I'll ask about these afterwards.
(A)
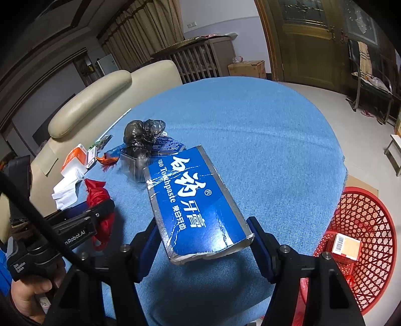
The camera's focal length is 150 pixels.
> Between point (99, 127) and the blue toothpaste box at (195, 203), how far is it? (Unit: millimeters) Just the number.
773
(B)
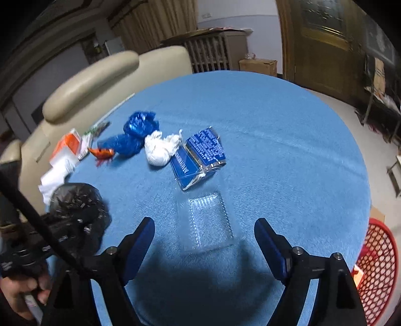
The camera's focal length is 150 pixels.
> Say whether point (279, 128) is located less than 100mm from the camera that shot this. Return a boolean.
False
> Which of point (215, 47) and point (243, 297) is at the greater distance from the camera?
point (215, 47)
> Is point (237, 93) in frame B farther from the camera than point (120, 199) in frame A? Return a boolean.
True
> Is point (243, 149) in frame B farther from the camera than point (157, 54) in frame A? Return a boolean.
False
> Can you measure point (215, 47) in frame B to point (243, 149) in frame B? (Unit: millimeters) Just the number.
2025
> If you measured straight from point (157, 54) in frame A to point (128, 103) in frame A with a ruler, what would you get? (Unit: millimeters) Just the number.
1889
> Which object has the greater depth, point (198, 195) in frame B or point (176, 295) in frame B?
point (198, 195) in frame B
